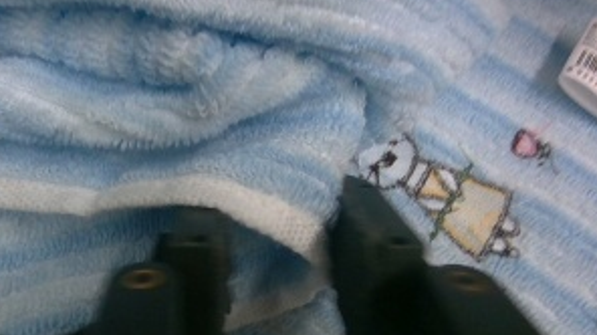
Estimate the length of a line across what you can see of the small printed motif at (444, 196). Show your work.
True span ≈ 4.6 cm
Endpoints: (375, 146), (514, 246)
Span in the image = √((514 − 375)² + (246 − 146)²) = 171 px
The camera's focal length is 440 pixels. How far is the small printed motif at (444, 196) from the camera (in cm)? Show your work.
Depth = focal length × true span ÷ span in the image = 440 × 4.6 ÷ 171 = 11.8 cm
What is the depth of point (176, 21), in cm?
8.5
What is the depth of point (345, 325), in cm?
8.2
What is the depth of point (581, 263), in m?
0.118
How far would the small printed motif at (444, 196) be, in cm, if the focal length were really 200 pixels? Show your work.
Depth = focal length × true span ÷ span in the image = 200 × 4.6 ÷ 171 = 5.4 cm
